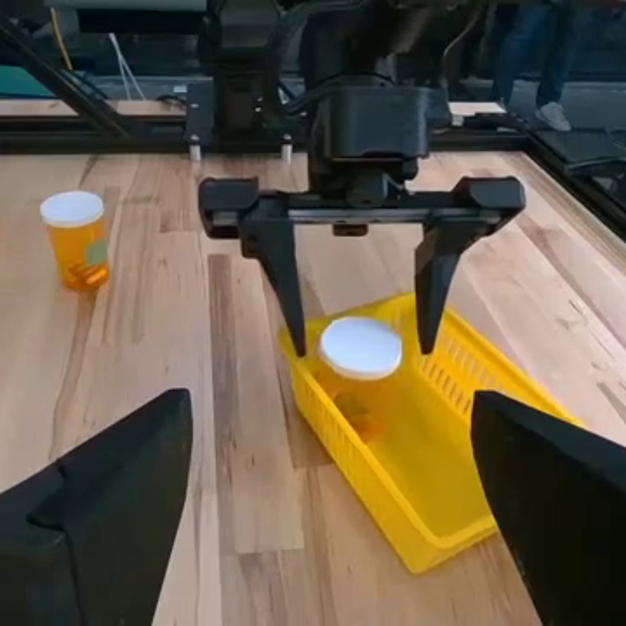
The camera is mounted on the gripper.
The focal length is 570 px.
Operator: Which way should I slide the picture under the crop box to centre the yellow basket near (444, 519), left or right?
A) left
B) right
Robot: A)
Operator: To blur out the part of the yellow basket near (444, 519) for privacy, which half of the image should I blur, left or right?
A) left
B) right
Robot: B)
